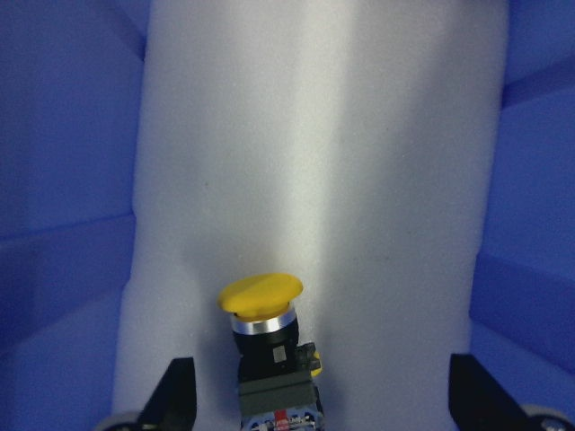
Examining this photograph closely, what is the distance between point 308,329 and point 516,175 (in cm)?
12.2

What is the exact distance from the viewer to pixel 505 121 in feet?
0.66

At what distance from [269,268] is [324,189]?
0.05 meters

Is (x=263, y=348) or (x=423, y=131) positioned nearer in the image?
(x=263, y=348)

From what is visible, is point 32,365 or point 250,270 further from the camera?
point 250,270

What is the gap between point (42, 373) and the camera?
131mm

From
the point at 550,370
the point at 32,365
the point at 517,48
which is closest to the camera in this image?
the point at 32,365

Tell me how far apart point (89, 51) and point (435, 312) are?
0.19m

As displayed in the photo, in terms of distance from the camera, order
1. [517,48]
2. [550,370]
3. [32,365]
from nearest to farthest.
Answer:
[32,365] < [550,370] < [517,48]

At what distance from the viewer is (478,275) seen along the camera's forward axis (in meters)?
0.21

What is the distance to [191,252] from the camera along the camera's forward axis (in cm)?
20.4

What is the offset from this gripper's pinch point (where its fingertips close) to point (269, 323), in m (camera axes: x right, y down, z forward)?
(-0.020, -0.012, 0.014)

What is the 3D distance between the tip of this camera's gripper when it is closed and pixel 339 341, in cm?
5.3

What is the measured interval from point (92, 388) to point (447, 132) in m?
0.20

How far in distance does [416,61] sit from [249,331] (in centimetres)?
15.0

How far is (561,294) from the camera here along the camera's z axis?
0.15 m

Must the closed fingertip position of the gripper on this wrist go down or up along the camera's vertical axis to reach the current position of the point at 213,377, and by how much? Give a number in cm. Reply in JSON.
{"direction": "down", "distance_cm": 2.3}

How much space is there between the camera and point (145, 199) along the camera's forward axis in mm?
200

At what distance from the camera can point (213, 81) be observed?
0.20 metres

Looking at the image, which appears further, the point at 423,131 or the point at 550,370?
the point at 423,131

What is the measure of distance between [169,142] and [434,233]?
0.14 meters

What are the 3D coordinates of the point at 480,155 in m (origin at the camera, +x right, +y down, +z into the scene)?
(0.095, -0.030, 0.208)

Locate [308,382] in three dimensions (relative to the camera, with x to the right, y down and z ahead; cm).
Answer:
(0.8, 7.1, 17.8)

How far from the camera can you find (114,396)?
0.20 meters

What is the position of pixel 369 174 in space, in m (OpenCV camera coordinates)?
(0.040, -0.020, 0.207)

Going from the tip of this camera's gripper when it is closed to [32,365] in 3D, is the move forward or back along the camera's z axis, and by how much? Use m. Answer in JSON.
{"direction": "back", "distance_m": 0.035}

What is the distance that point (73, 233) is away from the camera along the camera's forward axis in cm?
13.9
